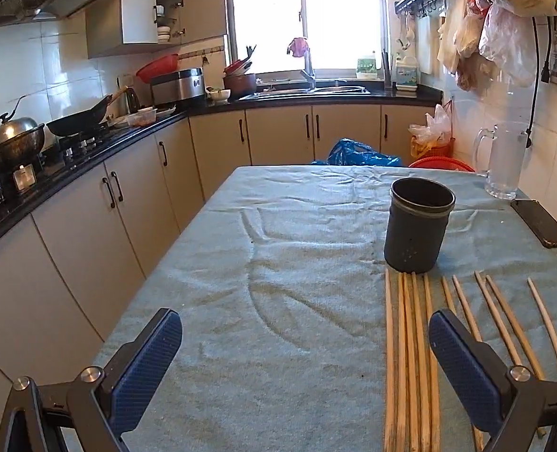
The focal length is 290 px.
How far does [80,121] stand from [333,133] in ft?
4.205

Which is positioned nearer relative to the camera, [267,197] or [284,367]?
[284,367]

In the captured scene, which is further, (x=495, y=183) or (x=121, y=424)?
(x=495, y=183)

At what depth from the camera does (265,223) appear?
483 mm

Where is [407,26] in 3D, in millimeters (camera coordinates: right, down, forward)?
(794, -1292, 1407)

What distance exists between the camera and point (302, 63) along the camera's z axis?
1893 mm

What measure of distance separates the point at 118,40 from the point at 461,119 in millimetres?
1811

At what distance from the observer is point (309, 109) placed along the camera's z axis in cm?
146.0

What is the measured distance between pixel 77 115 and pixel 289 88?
1.386 m

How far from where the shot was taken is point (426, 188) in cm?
34.4

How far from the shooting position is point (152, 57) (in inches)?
73.66

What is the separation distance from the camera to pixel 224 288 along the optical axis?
35.4 cm

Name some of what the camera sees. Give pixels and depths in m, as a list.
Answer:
- upright dark grey cylindrical holder (418, 226): 0.306 m
- pale blue-green towel (290, 271): 0.373 m

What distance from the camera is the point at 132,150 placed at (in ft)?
3.715

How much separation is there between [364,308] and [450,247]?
0.605ft

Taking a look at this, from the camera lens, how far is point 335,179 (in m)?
0.617

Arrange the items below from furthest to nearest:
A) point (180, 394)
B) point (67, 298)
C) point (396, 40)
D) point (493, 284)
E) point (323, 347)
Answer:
point (396, 40) → point (67, 298) → point (493, 284) → point (323, 347) → point (180, 394)

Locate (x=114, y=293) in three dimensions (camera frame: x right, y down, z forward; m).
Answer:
(-0.670, 0.269, 1.025)
